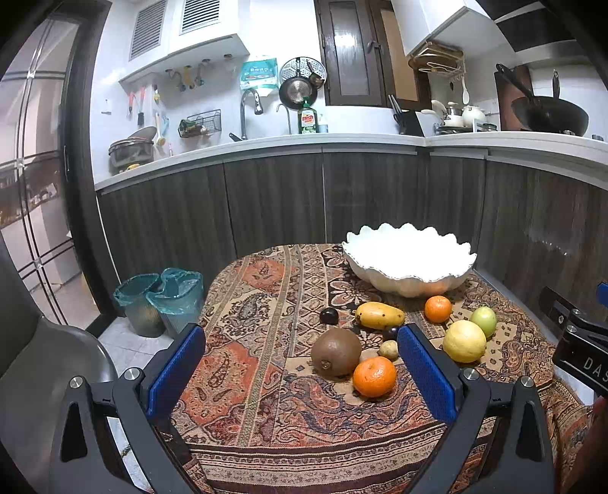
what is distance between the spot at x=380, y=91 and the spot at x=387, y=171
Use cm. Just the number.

82.7

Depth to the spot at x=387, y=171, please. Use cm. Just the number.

84.1

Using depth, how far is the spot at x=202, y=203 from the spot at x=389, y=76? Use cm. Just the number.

144.0

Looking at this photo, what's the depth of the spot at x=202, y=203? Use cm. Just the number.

92.5

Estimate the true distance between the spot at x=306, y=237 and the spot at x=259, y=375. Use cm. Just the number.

75.3

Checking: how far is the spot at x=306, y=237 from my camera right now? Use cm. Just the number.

97.0

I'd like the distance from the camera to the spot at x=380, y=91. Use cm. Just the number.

117.2

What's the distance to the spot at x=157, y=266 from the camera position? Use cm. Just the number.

106.3

